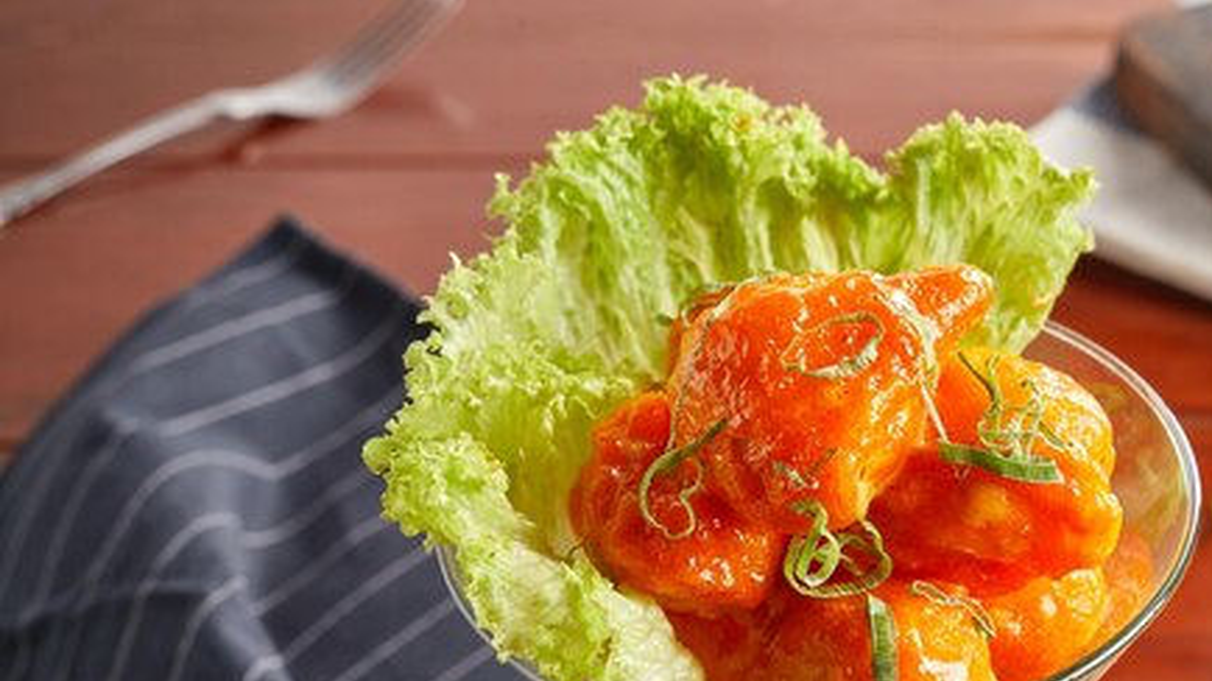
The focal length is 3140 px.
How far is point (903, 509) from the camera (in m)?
0.541
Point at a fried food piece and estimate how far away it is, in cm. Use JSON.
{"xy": [816, 386], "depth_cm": 52.2}
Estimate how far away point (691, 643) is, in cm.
54.5
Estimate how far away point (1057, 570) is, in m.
0.542
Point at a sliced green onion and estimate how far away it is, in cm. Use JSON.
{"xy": [883, 660], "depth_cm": 52.0}
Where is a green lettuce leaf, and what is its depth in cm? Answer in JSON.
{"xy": [618, 313], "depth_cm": 59.5}
